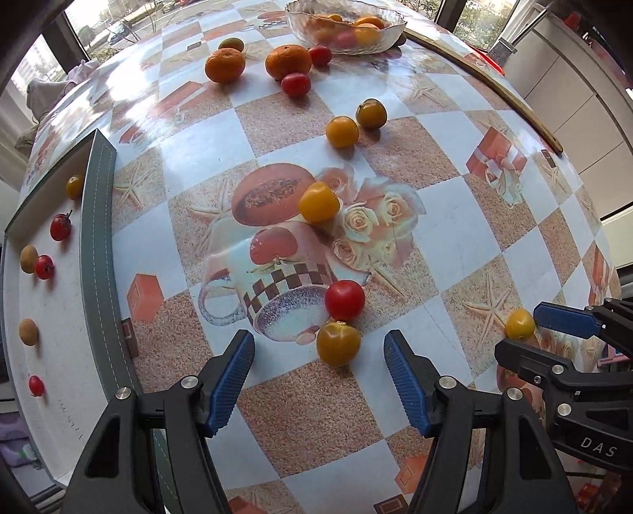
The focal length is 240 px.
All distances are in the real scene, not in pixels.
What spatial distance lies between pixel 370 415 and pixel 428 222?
4.70 inches

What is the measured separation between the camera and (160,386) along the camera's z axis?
0.112 meters

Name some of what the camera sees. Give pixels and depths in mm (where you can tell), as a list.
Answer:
- red tomato [344,300]: 112 mm
- orange-yellow tomato [338,343]: 107 mm
- grey tray [97,237]

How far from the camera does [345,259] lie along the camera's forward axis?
132mm

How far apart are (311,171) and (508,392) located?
15.3 centimetres

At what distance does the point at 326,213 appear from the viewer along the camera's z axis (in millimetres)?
124

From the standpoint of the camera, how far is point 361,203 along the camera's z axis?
140 millimetres

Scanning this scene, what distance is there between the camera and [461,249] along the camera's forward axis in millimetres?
137

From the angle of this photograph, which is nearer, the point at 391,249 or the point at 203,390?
the point at 203,390

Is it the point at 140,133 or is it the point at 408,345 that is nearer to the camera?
the point at 408,345

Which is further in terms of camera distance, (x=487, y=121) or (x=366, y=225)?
(x=487, y=121)

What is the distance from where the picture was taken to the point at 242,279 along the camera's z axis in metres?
0.128

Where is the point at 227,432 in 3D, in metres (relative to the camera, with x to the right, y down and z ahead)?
(-0.052, 0.092, 0.109)

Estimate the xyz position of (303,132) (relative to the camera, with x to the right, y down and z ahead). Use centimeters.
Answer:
(-1.1, -9.5, 15.0)

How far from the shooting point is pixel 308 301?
0.127 metres

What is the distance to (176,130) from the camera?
5.87 inches

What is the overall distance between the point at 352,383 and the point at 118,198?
0.209m

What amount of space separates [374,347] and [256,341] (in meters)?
0.063
